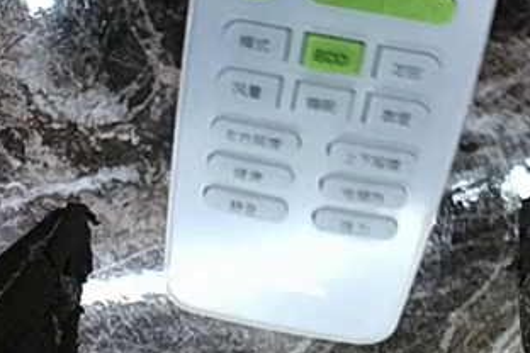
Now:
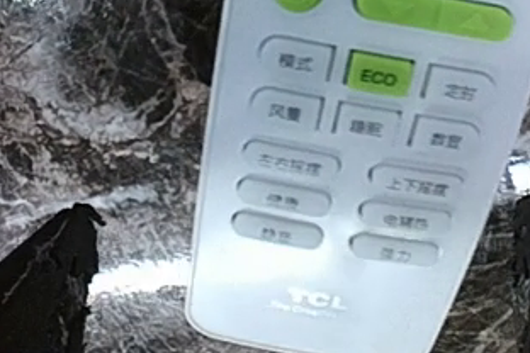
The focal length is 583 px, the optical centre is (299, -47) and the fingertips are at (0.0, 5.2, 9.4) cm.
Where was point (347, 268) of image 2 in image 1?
[310, 240]
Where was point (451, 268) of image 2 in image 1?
[409, 242]
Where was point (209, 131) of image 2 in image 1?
[180, 110]
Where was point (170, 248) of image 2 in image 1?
[152, 227]
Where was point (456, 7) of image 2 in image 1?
out of view
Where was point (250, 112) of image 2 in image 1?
[216, 91]
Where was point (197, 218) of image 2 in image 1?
[172, 192]
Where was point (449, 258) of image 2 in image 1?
[407, 232]
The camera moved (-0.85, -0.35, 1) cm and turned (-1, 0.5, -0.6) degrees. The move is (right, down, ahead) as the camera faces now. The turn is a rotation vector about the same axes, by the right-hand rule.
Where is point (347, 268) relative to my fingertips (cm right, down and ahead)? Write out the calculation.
Same point in image 1: (310, 240)
Lens distortion: too large to triangulate
Depth ≈ 10.2 cm
Right of the camera ≈ 0.9 cm
Down from the camera ≈ 6.1 cm
From the fingertips = (right, down, depth) - fingertips = (0.9, 6.1, 10.2) - (0.0, 5.2, 9.4) = (0.9, 0.9, 0.8) cm
Would closing now pinch that exact spot? maybe
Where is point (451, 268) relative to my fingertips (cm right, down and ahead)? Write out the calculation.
Same point in image 1: (409, 242)
Lens distortion: too large to triangulate
Depth ≈ 10.1 cm
Right of the camera ≈ 3.0 cm
Down from the camera ≈ 6.2 cm
From the fingertips = (right, down, depth) - fingertips = (3.0, 6.2, 10.1) - (0.0, 5.2, 9.4) = (3.0, 1.0, 0.7) cm
Would closing now pinch that exact spot? maybe
